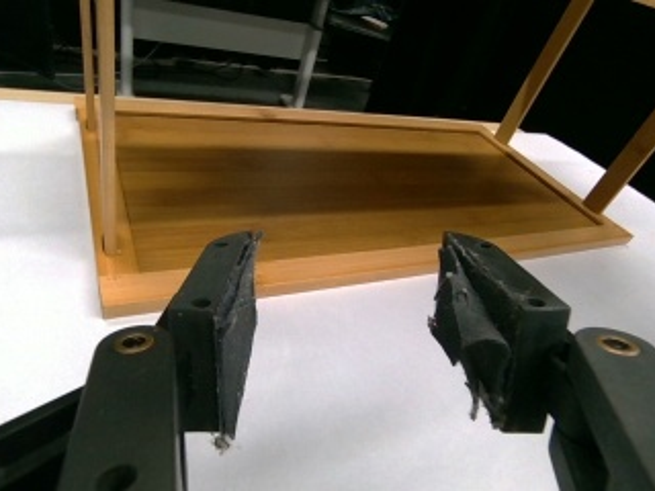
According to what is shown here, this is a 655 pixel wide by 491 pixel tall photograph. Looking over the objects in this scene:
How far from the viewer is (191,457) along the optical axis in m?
0.17

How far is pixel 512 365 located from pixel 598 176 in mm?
596

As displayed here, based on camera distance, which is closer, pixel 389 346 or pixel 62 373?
pixel 62 373

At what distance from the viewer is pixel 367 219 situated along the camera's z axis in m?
0.33

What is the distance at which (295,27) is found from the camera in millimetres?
1838

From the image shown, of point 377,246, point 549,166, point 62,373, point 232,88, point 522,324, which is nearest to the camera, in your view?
point 522,324

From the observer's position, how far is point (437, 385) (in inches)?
9.34

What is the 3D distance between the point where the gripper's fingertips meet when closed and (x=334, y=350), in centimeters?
13.1

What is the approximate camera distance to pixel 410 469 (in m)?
0.20

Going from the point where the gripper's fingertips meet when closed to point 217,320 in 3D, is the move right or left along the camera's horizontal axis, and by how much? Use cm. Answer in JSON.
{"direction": "left", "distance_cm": 2.4}

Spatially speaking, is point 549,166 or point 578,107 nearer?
point 549,166

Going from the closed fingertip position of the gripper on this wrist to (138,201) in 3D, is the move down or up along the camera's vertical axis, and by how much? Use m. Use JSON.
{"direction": "up", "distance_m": 0.035}

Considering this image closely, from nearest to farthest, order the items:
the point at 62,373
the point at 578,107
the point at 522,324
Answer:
the point at 522,324, the point at 62,373, the point at 578,107

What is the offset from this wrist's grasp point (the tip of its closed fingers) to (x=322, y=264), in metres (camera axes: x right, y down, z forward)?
(-0.009, 0.004, 0.160)

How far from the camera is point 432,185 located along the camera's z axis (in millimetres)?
408

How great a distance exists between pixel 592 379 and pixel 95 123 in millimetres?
347

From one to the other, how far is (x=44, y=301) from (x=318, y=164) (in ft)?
0.77

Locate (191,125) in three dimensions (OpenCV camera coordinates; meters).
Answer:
(-0.115, -0.101, 0.370)

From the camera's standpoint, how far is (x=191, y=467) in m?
0.17

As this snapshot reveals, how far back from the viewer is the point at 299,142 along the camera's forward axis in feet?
1.31

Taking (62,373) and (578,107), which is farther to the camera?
(578,107)

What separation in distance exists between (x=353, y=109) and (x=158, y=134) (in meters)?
2.06

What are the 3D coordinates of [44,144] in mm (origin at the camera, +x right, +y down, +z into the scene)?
(-199, -71, 303)

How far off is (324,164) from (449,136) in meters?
0.21

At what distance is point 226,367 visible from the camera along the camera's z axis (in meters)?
0.08

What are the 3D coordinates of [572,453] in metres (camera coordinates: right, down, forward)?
(0.038, 0.032, 0.069)

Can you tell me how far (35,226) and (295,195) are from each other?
0.553 ft
